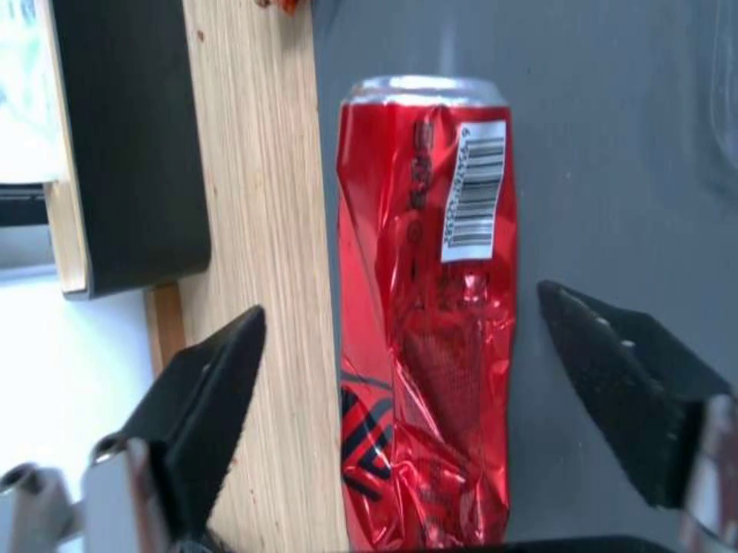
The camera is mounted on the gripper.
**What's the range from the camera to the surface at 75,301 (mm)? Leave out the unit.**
247

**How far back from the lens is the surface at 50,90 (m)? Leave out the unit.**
0.22

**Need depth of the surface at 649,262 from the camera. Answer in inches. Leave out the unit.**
5

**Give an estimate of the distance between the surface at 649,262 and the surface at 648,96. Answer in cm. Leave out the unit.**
4

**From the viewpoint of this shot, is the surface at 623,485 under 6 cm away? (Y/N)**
N

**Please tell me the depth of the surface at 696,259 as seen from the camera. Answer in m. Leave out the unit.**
0.12

